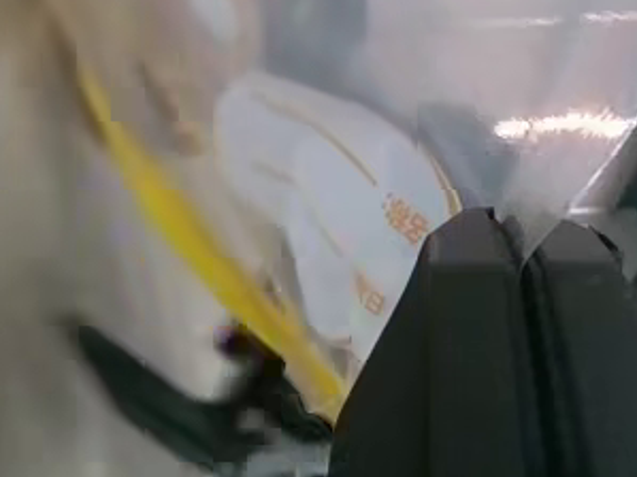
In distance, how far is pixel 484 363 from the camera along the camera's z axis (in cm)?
6.6

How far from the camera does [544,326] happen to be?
0.234 ft

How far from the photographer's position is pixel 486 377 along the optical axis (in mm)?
65

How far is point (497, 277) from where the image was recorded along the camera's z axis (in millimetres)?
75
